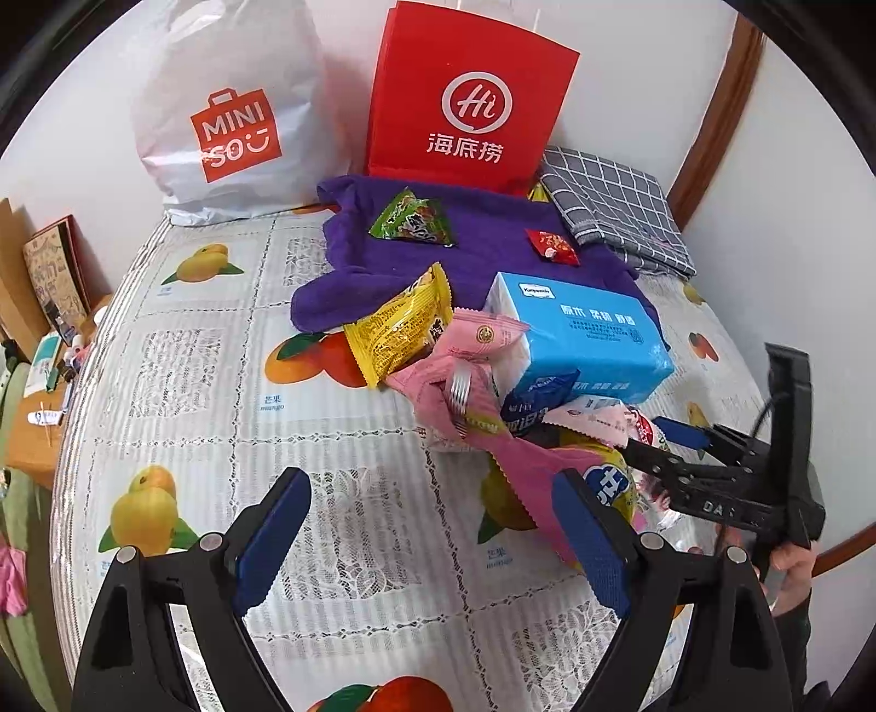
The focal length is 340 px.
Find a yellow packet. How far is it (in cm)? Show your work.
Position in the image: (415, 317)
Edge pixels: (355, 359), (450, 293)
Apparent size = sqrt((450 - 355)^2 + (359 - 293)^2) = 116 px
Real size ≈ 7.9 cm
Depth = focal length * real size / apparent size = 340 * 7.9 / 116 = 23.2 cm
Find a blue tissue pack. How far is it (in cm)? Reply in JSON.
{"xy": [600, 334], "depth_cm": 22.4}
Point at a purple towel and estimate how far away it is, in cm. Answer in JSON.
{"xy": [488, 223], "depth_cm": 39.3}
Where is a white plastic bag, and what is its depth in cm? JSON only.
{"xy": [235, 127], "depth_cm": 22.7}
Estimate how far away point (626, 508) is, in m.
0.146
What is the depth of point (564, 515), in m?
0.096
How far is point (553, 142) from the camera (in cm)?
45.5
